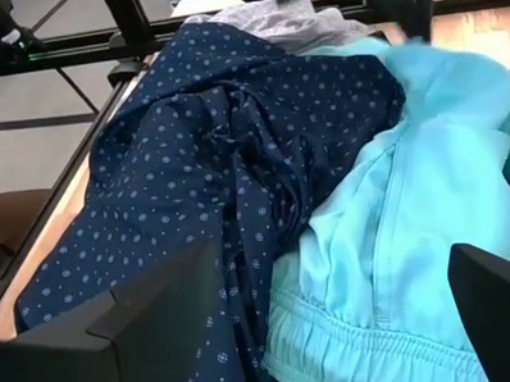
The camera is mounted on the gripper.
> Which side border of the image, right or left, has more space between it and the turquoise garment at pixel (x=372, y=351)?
left
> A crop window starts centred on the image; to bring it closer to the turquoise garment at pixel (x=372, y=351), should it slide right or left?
right
